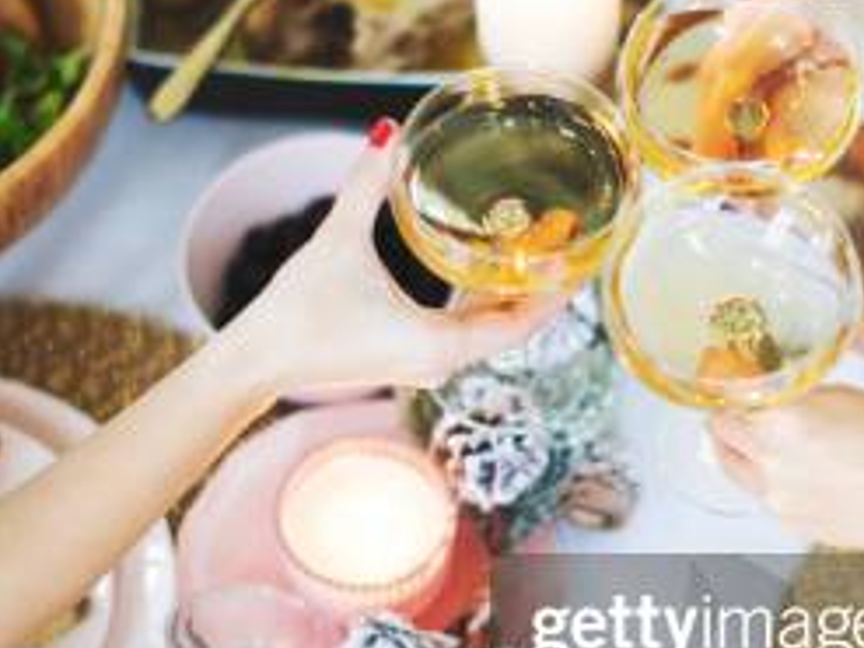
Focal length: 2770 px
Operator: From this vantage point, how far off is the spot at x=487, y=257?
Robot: ~121 cm
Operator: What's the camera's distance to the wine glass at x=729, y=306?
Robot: ~123 cm
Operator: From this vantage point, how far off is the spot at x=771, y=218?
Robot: ~124 cm
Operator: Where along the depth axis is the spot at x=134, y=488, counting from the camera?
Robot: ~118 cm
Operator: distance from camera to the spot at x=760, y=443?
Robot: ~124 cm
